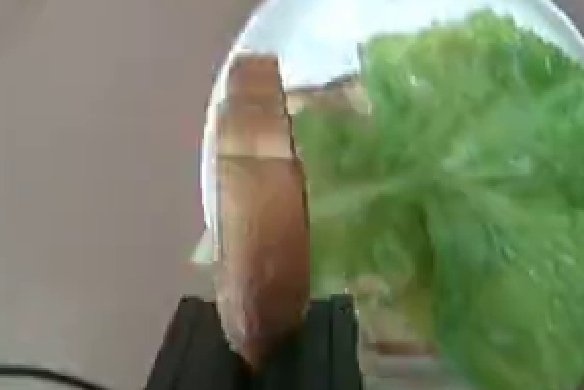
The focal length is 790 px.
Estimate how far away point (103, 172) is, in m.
0.426
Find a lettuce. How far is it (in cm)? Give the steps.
Pixel: (499, 199)
Endpoints: (412, 326), (560, 54)
Apparent span = sqrt((560 - 412)^2 + (326 - 54)^2) = 310 px
True span: about 10.6 cm
Depth = focal length * true span / apparent span = 790 * 10.6 / 310 = 27.0 cm
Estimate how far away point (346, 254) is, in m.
0.278
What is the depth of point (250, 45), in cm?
34.7
